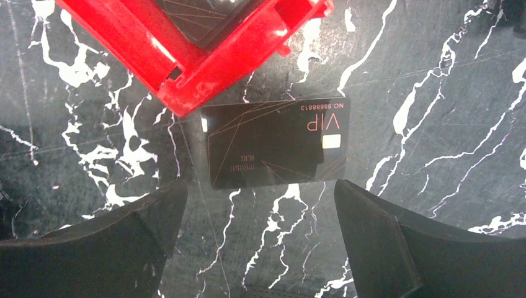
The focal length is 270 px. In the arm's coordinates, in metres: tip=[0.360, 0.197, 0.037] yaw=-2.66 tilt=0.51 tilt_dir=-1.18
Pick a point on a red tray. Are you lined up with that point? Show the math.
Red tray: at (134, 20)
Where the gripper would land: (258, 171)
Gap right in the image ~ -0.044 m
Gap up in the image ~ 0.080 m
Image right, in the arm's axes = (cos(yaw), sin(yaw)) = (cos(-2.66), sin(-2.66)) = (-0.886, -0.463)
Image up, in the arm's axes = (-sin(yaw), cos(yaw)) = (0.463, -0.886)
Move = gap right * image right + gap up * image up = -0.044 * (-0.886, -0.463) + 0.080 * (0.463, -0.886) = (0.076, -0.051) m
Target = tip + move = (0.360, 0.197) + (0.076, -0.051) = (0.436, 0.146) m
Distance to move = sqrt(0.076**2 + (-0.051)**2) = 0.092 m
Lined up (within 0.02 m)? 0.092 >= 0.02, so no
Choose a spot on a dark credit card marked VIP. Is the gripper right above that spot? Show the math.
Dark credit card marked VIP: at (276, 141)
Where the gripper would land: (258, 171)
Gap right in the image ~ 0.012 m
Gap up in the image ~ 0.020 m
Image right, in the arm's axes = (cos(yaw), sin(yaw)) = (cos(-2.66), sin(-2.66)) = (-0.886, -0.463)
Image up, in the arm's axes = (-sin(yaw), cos(yaw)) = (0.463, -0.886)
Move = gap right * image right + gap up * image up = 0.012 * (-0.886, -0.463) + 0.020 * (0.463, -0.886) = (-0.001, -0.023) m
Target = tip + move = (0.360, 0.197) + (-0.001, -0.023) = (0.359, 0.174) m
Distance to move = sqrt((-0.001)**2 + (-0.023)**2) = 0.023 m
Lined up (within 0.02 m)? 0.023 >= 0.02, so no
